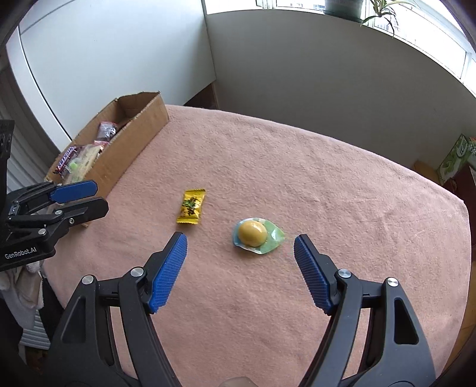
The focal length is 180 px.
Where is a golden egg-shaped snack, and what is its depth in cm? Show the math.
Position in the image: (252, 233)
Edge pixels: (238, 228), (267, 238)
Span in pixels = sqrt((267 - 238)^2 + (238 - 228)^2) = 31 px
Real span ≈ 3.0 cm
Depth = focal length * real span / span in pixels = 180 * 3.0 / 31 = 17.4 cm
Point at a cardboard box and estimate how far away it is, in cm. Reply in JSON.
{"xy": [141, 114], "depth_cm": 24.6}
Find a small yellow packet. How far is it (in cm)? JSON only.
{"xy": [190, 210], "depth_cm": 19.8}
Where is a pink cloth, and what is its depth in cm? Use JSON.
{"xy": [240, 312], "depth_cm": 14.1}
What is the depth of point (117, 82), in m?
0.346
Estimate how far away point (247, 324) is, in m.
0.134
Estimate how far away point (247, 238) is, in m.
0.171
